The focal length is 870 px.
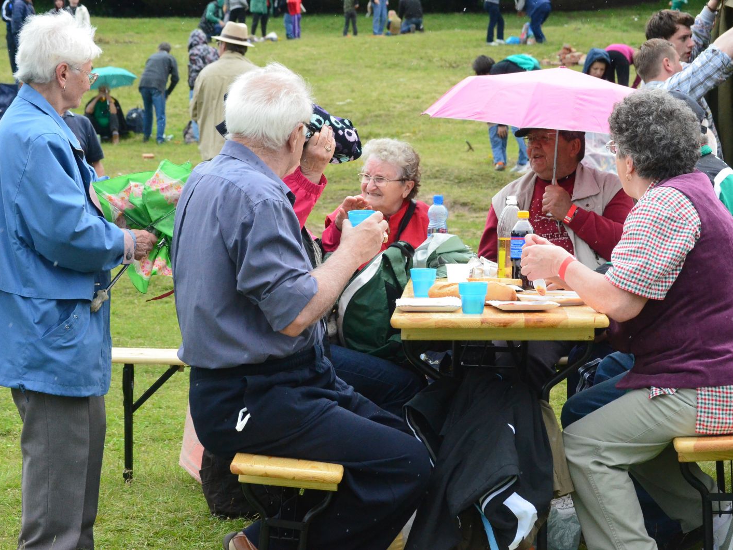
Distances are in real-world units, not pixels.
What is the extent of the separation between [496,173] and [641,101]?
339 inches

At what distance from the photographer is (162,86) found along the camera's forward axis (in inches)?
574

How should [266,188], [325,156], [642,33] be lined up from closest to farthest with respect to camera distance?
[266,188], [325,156], [642,33]

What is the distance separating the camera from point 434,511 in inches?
112

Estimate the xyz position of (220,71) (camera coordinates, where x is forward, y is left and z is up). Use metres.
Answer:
(7.93, 1.33, 1.85)

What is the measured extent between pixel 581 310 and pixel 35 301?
71.3 inches

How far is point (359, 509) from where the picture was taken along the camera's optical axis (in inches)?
110

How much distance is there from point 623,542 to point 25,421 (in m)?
2.06

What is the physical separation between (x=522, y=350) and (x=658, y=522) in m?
0.84

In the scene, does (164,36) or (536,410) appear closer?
(536,410)

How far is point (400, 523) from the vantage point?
2.88 metres

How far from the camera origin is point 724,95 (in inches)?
201

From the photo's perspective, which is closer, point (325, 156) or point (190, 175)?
point (190, 175)

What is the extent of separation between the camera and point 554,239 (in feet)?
13.3

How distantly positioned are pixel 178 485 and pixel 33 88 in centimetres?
196

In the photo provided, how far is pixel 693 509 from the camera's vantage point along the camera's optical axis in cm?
319

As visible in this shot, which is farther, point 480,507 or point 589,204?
point 589,204

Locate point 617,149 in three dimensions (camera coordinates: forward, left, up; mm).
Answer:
(2962, -858, 429)

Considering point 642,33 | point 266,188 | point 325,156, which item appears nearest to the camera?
point 266,188

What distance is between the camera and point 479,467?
111 inches

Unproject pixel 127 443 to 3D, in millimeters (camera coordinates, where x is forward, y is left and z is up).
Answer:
(4084, 1117, -790)

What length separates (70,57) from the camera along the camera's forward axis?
3030mm

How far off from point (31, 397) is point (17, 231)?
1.84 ft
